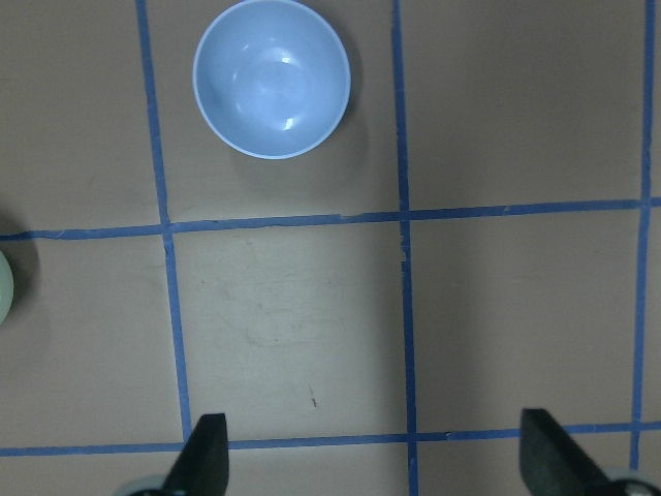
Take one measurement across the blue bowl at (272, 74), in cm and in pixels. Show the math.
Physical size ≈ 13.4 cm
Edges: (193, 79), (349, 79)
Size in pixels = 349 - 193 = 156 px
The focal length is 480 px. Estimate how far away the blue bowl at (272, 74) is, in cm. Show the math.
Depth = focal length · physical size / size in pixels = 480 · 13.4 / 156 = 41.2 cm
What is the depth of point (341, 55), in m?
0.41
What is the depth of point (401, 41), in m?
0.46
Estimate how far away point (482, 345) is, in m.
0.50
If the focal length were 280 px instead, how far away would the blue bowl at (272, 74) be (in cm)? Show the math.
Depth = focal length · physical size / size in pixels = 280 · 13.4 / 156 = 24.1 cm
